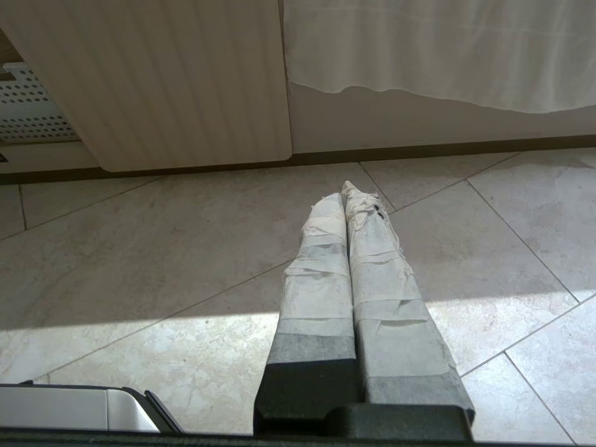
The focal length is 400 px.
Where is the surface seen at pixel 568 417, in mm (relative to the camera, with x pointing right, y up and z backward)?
(437, -314, -624)

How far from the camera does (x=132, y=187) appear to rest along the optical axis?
36.80 inches

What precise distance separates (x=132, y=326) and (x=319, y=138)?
1.720 feet

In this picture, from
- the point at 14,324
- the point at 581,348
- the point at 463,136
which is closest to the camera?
the point at 581,348

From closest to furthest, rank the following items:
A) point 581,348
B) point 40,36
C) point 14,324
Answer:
point 40,36 < point 581,348 < point 14,324

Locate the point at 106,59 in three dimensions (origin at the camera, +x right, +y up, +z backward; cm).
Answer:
(-31.2, 26.7, -66.2)

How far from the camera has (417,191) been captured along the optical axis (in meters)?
0.879

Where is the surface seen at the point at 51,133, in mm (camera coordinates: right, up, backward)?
(-544, 198, -898)

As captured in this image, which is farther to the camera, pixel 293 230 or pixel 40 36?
pixel 293 230

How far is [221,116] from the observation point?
775 mm

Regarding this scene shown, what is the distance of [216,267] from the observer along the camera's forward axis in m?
0.807

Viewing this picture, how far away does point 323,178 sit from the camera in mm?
914

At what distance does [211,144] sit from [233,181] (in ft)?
0.380

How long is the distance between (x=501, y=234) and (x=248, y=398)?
1.928ft

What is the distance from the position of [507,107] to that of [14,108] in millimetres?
989

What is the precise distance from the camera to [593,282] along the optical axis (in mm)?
751

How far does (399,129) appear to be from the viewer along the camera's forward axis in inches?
33.19

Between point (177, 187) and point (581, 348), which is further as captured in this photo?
point (177, 187)

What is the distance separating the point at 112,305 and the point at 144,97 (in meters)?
0.395

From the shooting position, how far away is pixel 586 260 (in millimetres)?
775

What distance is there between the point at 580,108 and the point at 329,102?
52.9 cm

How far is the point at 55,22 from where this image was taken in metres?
0.604

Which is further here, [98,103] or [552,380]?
[98,103]
